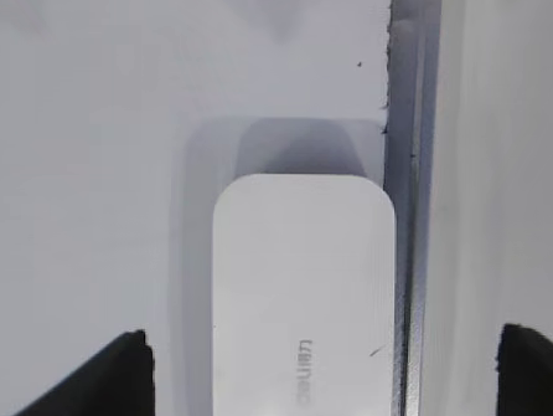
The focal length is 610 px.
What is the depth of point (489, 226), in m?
0.24
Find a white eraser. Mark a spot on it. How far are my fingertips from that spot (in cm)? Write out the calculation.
Where the fingertips would meet: at (324, 368), depth: about 12.1 cm
White eraser: at (304, 241), depth: about 20.5 cm
Forward = object depth - fingertip depth = 20.5 - 12.1 = 8.4 cm
Right of the fingertips: about -0.8 cm
Down from the fingertips: about -2.5 cm
Straight-line distance = sqrt(forward^2 + right^2 + down^2) = sqrt(8.4^2 + (-0.8)^2 + (-2.5)^2) = 8.8 cm
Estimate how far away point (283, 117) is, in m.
0.23
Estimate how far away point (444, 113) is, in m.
0.23
